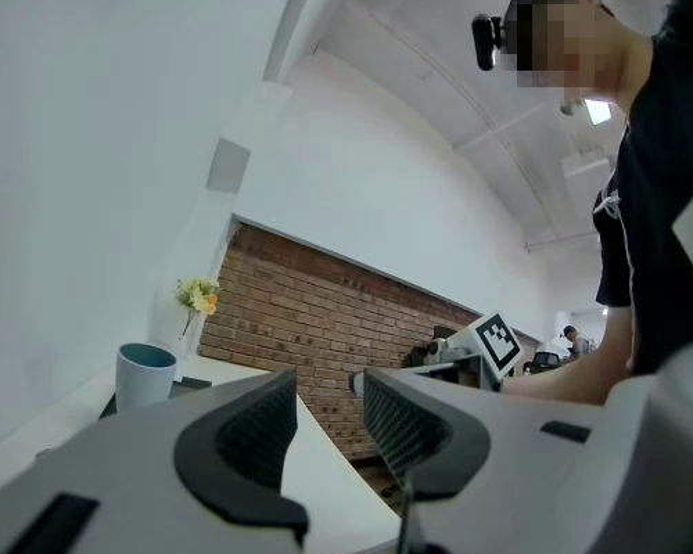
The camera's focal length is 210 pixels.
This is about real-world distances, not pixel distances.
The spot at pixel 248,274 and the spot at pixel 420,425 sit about 103.3 cm from each other.
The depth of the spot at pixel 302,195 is 99.6 cm.
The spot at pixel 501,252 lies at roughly 207.6 cm from the camera.
